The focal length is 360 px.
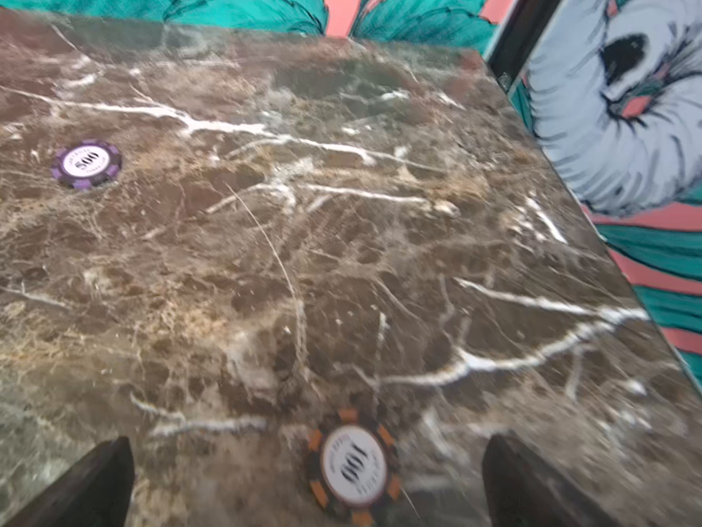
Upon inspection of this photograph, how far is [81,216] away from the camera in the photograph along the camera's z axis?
0.187 m

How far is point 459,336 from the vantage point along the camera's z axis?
206mm

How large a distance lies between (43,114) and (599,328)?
37.6 centimetres

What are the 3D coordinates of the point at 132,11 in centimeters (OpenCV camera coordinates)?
(-21.5, -23.1, 32.2)

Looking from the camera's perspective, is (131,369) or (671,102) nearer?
(131,369)

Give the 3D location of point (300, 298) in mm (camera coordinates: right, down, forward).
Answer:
(-28, 17, 194)

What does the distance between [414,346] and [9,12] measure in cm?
41.6

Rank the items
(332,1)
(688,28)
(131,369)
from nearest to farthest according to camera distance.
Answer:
(131,369) → (688,28) → (332,1)

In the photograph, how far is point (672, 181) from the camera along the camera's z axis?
0.293 m

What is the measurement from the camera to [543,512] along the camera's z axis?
79 mm

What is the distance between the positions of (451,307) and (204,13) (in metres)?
0.347

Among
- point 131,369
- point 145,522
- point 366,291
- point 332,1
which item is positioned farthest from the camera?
point 332,1

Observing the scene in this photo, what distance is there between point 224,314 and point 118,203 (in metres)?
0.095

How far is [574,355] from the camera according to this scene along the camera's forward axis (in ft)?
0.715

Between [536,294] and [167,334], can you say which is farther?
[536,294]

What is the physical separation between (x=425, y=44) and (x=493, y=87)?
8.5cm

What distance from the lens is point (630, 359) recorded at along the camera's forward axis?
0.742 feet

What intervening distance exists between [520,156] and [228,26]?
301mm

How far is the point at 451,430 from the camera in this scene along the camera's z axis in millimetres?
177

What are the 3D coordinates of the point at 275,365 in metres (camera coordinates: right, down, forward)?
(-0.037, 0.046, 0.171)

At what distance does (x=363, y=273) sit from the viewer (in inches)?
8.40

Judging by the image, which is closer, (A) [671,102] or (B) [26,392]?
(B) [26,392]

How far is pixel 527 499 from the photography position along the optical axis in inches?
3.28
